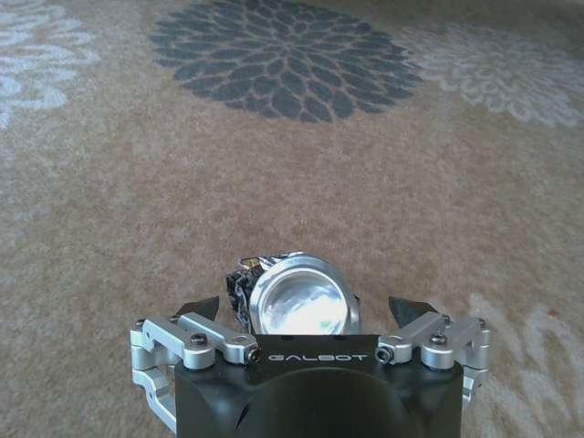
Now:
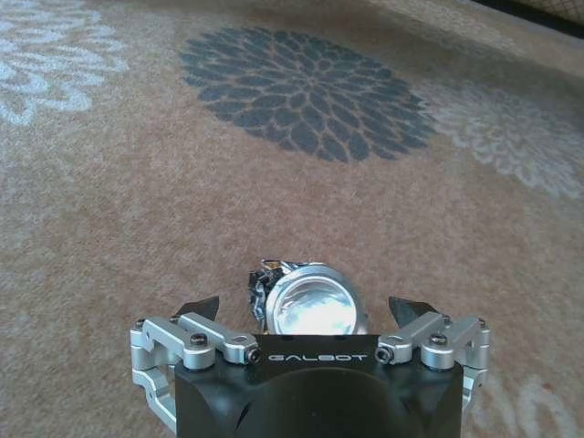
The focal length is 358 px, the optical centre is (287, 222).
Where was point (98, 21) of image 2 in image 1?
[62, 15]
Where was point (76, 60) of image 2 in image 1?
[45, 58]
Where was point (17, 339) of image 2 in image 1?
[23, 330]
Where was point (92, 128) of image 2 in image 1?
[70, 122]
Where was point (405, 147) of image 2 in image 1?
[390, 98]
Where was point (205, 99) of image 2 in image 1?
[181, 78]
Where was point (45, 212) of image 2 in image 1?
[34, 209]
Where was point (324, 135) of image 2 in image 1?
[306, 98]
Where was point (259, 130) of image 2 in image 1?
[239, 102]
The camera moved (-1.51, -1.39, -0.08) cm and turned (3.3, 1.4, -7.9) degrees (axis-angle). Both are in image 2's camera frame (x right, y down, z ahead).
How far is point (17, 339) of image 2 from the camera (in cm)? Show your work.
Same point in image 1: (23, 330)
Lens distortion: small
Corrected for the turn = (23, 330) rotated by (-3.3, -1.4, 7.9) degrees = (-10, 316)
Shift in x = -10 - 17 = -27 px
Pixels from centre = -10 - 287 = -297 px
Depth = (focal length * move right - pixels from centre * move ahead) / shift = (358 * (-1.51) - (-297) * (-0.08)) / (-27) = (-540.58 - 23.76) / (-27) = -564.34 / (-27) = 20.9 cm
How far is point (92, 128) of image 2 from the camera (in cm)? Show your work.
Same point in image 1: (70, 122)
Lens distortion: small
Corrected for the turn = (70, 122) rotated by (-3.3, -1.4, 7.9) degrees = (76, 113)
Shift in x = 76 - 92 = -16 px
Pixels from centre = 76 - 287 = -211 px
Depth = (focal length * move right - pixels from centre * move ahead) / shift = (358 * (-1.51) - (-211) * (-0.08)) / (-16) = (-540.58 - 16.88) / (-16) = -557.46 / (-16) = 34.8 cm
